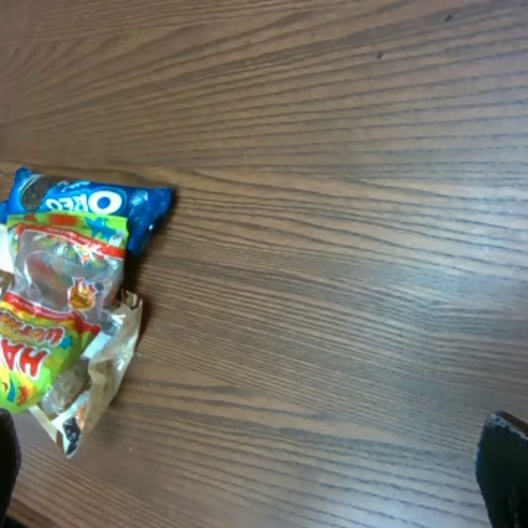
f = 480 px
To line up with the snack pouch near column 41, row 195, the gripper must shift left.
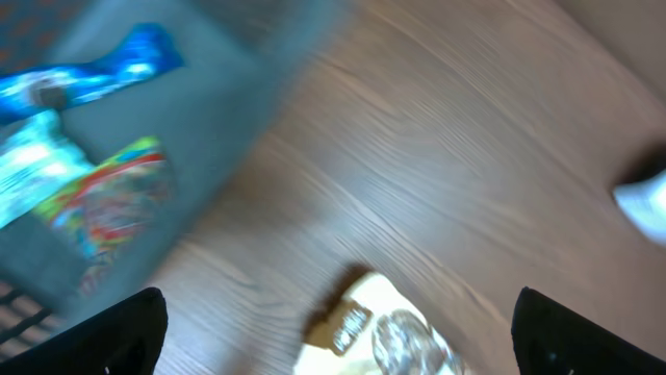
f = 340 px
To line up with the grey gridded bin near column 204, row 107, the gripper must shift left.
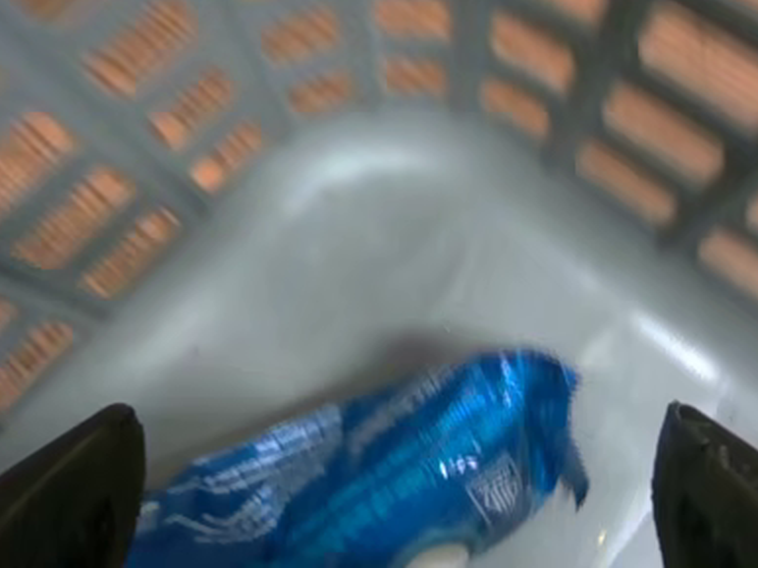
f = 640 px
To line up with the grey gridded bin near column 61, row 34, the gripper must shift left.
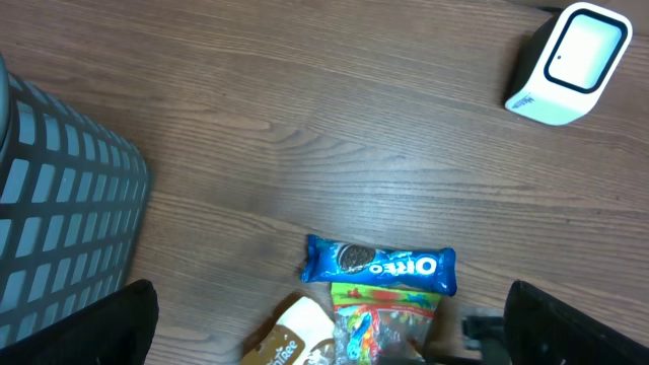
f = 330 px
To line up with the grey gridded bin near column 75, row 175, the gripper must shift left.
